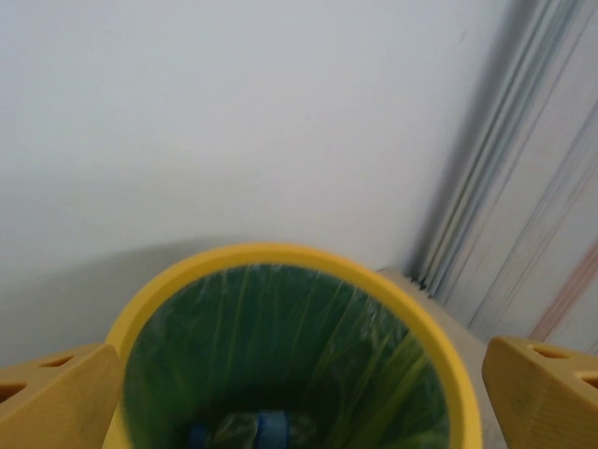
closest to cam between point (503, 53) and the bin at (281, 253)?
bin at (281, 253)

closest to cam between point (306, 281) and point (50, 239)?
point (306, 281)

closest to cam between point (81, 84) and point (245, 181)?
point (81, 84)

